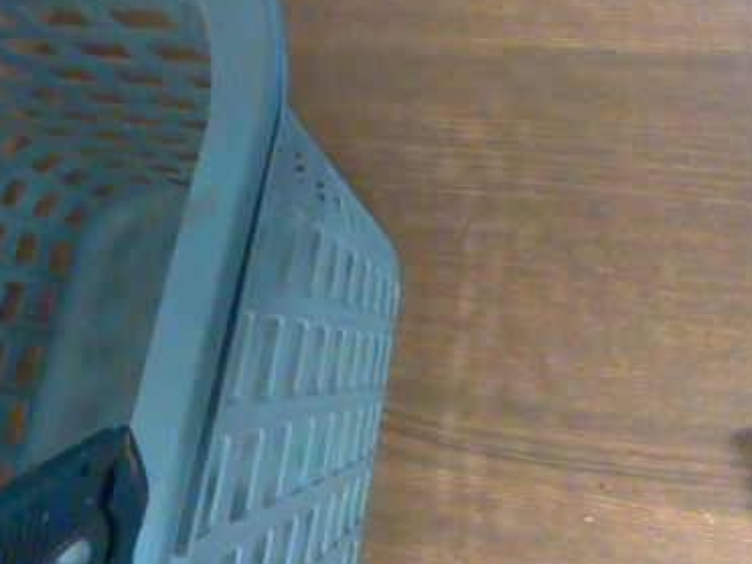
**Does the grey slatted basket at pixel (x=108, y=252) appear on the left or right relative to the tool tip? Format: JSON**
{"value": "left"}

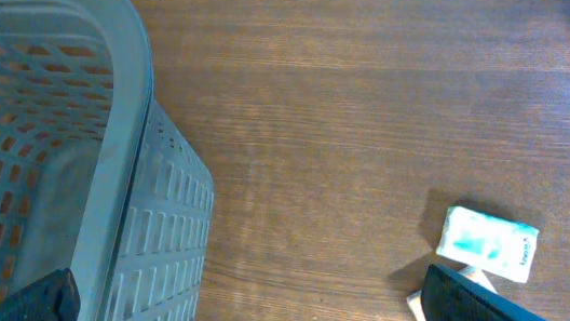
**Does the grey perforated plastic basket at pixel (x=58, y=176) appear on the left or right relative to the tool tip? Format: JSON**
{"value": "left"}

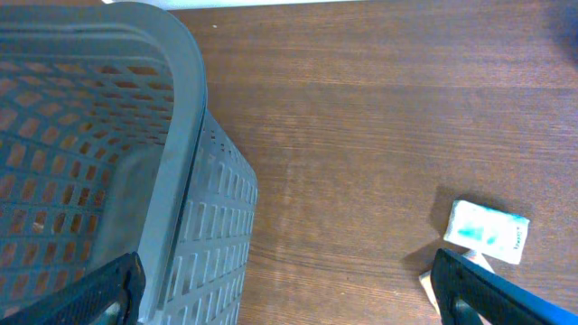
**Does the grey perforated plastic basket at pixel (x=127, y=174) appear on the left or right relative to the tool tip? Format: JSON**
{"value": "left"}

